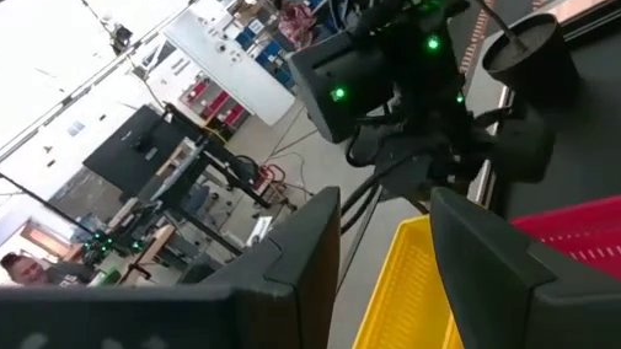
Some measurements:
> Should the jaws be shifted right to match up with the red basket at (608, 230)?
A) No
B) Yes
B)
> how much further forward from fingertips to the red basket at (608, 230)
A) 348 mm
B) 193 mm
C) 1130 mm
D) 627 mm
B)
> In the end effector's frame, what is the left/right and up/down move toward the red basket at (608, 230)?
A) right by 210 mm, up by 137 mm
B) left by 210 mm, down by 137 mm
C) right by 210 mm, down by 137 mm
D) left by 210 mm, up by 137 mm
C)
